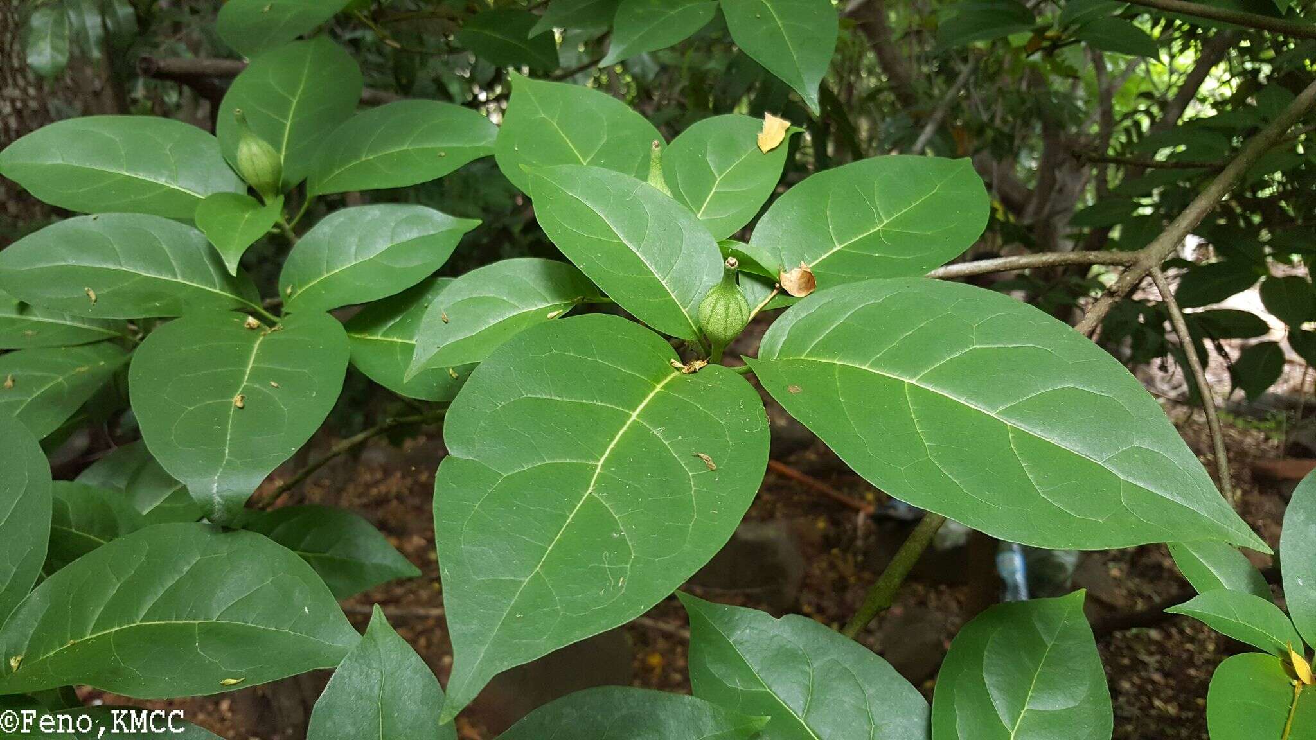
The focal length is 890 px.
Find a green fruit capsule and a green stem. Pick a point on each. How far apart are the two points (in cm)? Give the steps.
Green fruit capsule: pixel (724, 311), depth ≈ 24.1 cm
Green stem: pixel (894, 574), depth ≈ 26.7 cm
Difference in the image plane ≈ 9.4 cm
Depth difference = 26.7 − 24.1 = 2.6 cm
Total distance = √(difference in the image plane² + depth difference²) = √(9.4² + 2.6²) = 9.8 cm
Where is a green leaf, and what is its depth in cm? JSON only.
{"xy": [991, 416], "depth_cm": 20.9}
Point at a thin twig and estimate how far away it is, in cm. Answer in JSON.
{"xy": [1196, 378], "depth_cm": 29.0}
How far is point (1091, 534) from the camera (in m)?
0.185
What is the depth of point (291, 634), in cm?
23.7
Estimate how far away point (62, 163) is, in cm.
33.0
